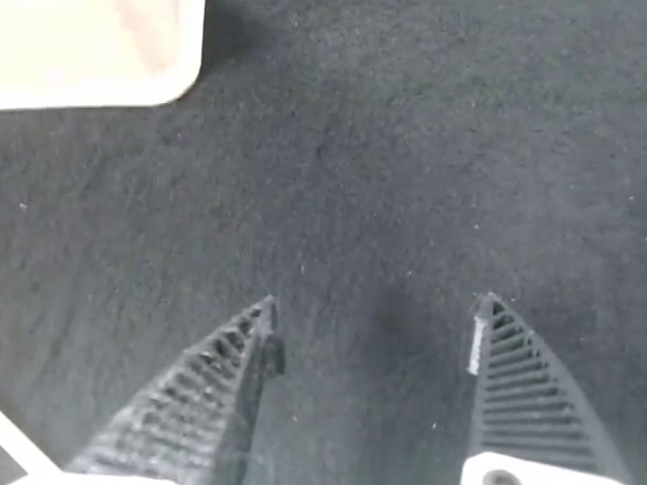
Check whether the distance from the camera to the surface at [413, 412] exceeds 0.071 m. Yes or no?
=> yes
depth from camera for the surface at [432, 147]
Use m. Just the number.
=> 0.177
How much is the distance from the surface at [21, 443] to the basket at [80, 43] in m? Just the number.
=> 0.122
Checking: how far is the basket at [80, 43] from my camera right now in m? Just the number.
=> 0.163
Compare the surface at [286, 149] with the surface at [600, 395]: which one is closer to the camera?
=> surface at [600, 395]
